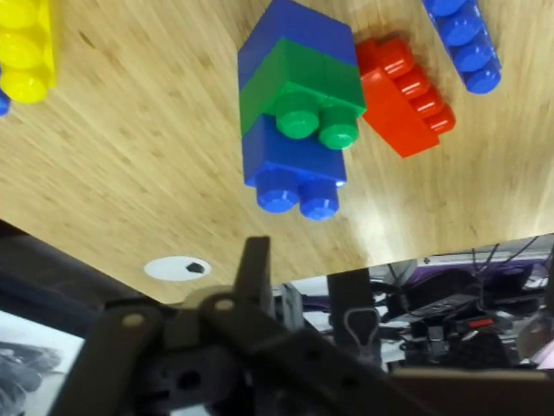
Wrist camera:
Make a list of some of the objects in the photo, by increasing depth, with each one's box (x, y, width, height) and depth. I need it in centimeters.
- green toy block: [240, 39, 126, 111], 32.1 cm
- blue toy block: [242, 115, 105, 106], 32.5 cm
- red toy block: [356, 38, 99, 120], 41.6 cm

